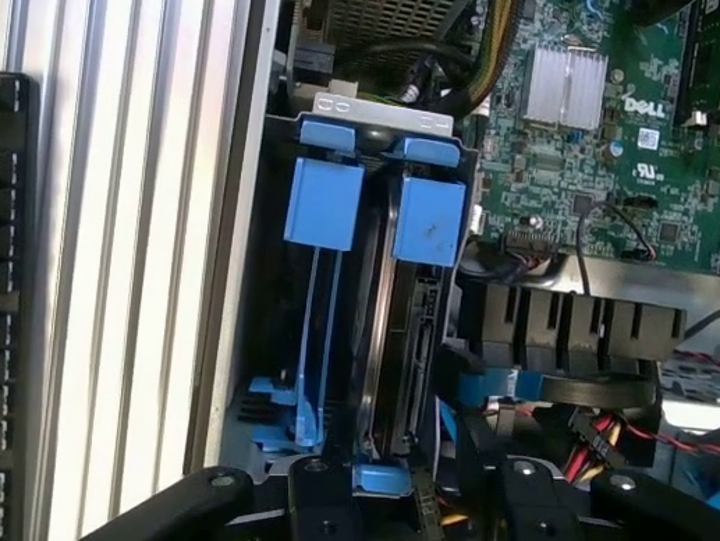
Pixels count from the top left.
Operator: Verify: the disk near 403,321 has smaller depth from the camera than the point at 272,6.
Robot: no
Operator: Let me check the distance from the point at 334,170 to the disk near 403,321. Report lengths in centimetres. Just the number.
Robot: 5.4
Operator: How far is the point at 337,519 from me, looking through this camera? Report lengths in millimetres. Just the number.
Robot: 88
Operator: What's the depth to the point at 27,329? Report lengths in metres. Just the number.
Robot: 0.312
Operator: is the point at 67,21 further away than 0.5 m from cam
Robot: no
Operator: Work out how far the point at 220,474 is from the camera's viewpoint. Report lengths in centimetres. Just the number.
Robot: 10.3
